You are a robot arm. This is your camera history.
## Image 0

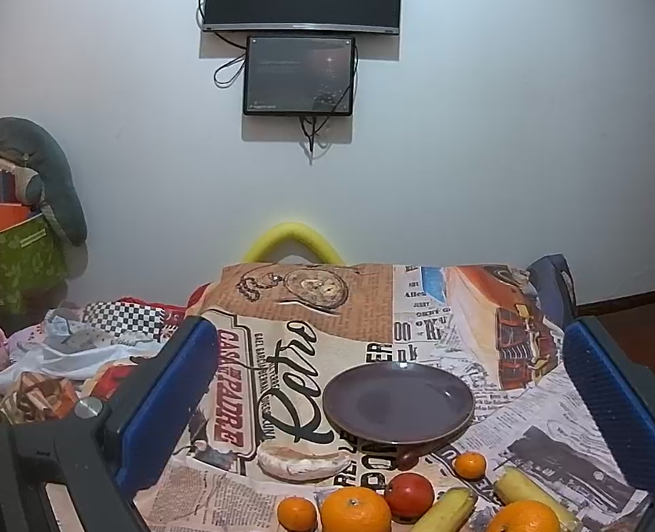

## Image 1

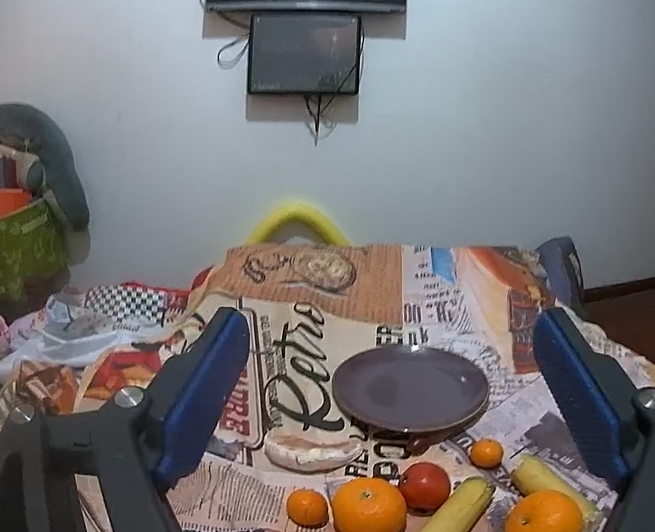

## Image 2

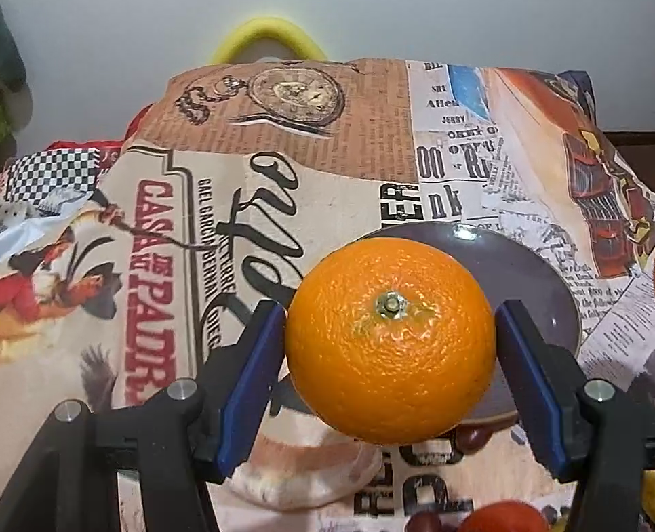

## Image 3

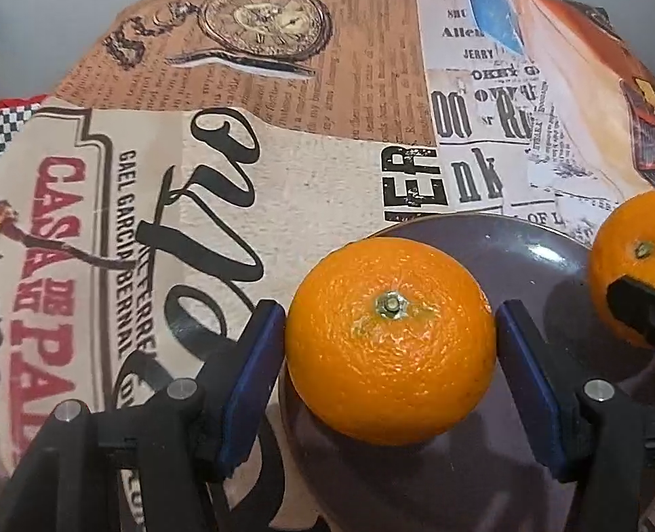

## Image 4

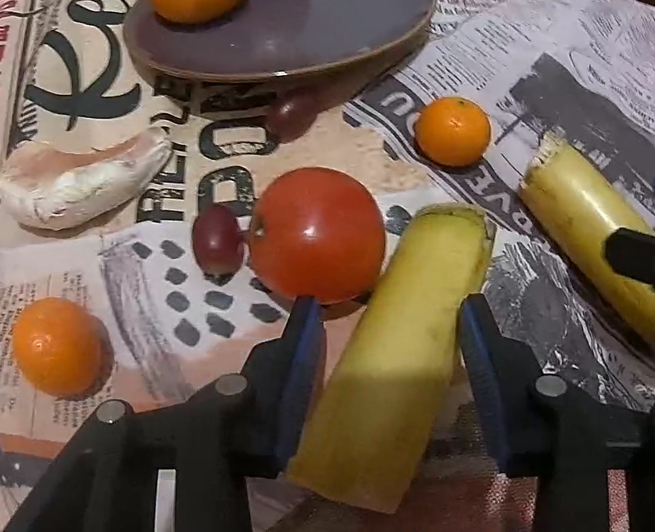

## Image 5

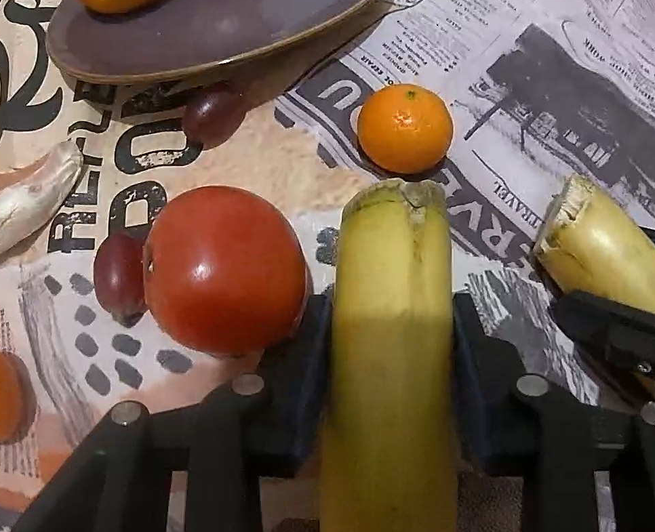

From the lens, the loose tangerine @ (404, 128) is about 13.0 centimeters away.
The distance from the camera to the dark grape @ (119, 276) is 12.3 centimeters.
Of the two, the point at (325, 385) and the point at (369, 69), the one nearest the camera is the point at (325, 385).
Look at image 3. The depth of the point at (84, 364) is 18.4 centimeters.
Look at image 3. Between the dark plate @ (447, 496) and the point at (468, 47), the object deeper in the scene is the point at (468, 47).
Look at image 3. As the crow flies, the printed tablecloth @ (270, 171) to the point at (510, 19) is 31.1 centimeters.
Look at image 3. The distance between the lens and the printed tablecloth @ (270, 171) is 26.0 centimeters.
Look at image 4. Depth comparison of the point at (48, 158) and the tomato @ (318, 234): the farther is the point at (48, 158).
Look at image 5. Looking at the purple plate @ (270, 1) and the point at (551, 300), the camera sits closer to the point at (551, 300).
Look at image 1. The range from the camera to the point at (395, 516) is 30.3 centimeters.
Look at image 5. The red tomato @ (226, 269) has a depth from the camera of 9.9 centimeters.
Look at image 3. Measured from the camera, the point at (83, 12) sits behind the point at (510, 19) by 52.8 centimeters.
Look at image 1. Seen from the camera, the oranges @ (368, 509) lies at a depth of 30.3 centimeters.
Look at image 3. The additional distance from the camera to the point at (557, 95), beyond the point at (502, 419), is 13.6 centimeters.
